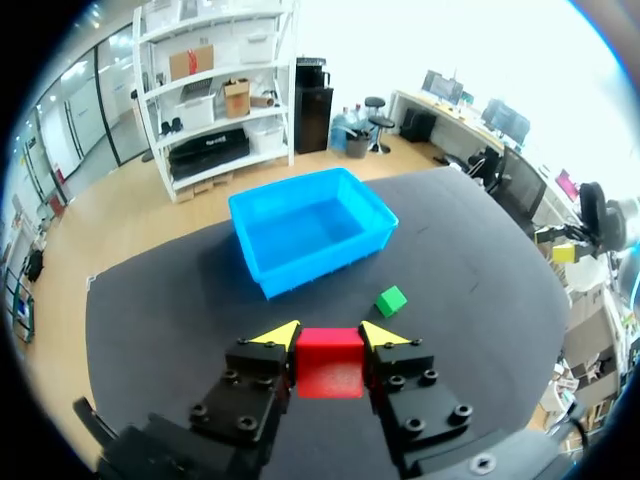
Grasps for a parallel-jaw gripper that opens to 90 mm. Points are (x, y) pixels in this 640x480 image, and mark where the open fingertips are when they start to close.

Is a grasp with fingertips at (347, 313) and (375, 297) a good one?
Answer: No

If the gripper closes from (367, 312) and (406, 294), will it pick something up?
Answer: Yes

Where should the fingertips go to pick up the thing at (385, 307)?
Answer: [[369, 313], [404, 293]]

